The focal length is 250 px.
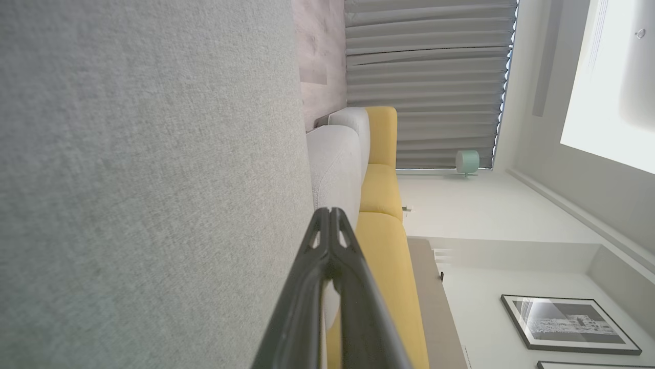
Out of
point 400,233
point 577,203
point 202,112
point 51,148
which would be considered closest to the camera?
point 51,148

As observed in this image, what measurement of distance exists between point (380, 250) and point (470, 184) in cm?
225.5

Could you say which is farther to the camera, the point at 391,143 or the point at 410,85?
the point at 410,85

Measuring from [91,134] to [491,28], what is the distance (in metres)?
3.97

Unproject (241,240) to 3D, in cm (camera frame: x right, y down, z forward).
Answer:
(-6.4, 3.4, 18.8)

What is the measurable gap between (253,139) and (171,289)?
0.12 metres

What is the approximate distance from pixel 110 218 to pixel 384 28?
12.220 feet

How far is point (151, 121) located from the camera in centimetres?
11.5

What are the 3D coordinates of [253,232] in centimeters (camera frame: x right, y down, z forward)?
(-6.0, 3.0, 20.4)

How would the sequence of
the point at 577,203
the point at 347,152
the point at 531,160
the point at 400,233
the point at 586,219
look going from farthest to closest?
the point at 531,160, the point at 577,203, the point at 586,219, the point at 400,233, the point at 347,152

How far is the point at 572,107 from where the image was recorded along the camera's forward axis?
2.26 m

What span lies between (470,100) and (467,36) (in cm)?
74.7

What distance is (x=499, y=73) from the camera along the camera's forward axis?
3.03m

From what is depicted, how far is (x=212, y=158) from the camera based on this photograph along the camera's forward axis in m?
0.16

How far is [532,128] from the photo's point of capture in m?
3.00

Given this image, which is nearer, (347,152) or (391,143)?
(347,152)

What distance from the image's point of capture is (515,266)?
76.52 inches

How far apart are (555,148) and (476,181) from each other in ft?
2.75

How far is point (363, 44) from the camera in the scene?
3.19 m

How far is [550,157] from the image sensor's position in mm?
2666

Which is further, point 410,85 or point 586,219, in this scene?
point 410,85

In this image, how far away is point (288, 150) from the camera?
28.7 cm

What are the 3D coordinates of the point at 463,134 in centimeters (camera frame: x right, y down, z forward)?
(186.3, -83.5, 338.0)
